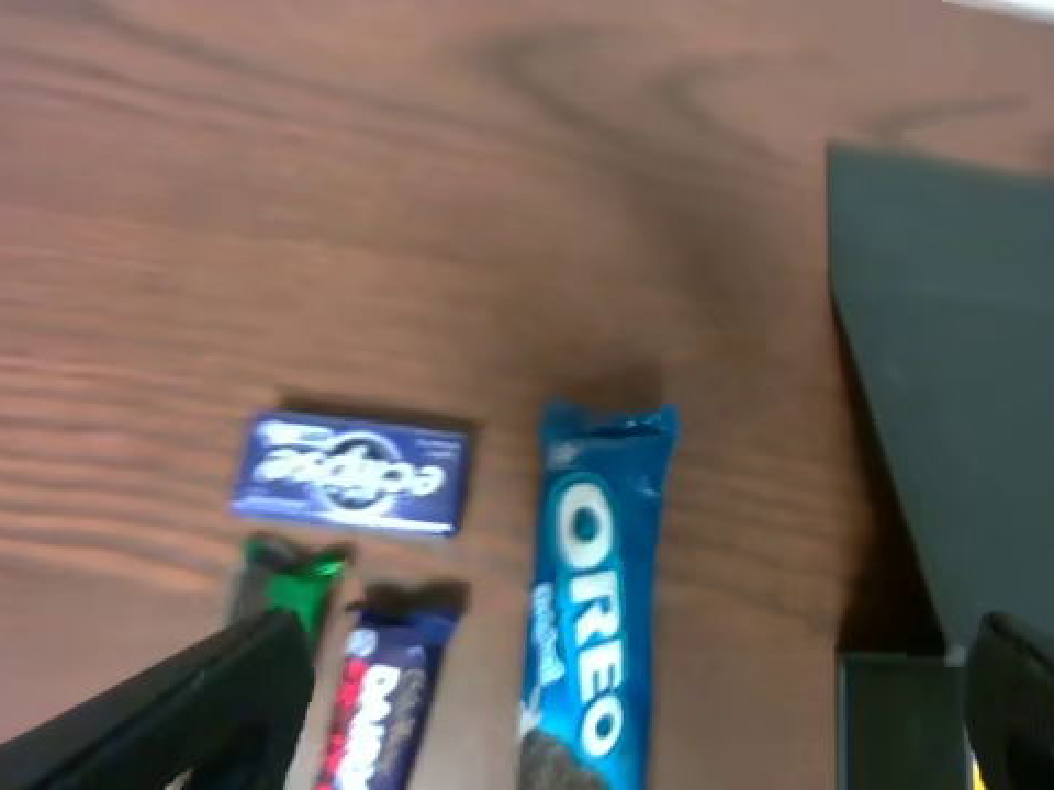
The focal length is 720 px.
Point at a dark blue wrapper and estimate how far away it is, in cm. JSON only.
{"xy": [394, 648], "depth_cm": 24.2}
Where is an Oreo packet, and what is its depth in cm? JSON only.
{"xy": [585, 709], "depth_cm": 22.3}
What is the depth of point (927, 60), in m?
0.380
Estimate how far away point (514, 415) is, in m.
0.290
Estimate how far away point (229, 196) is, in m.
0.298
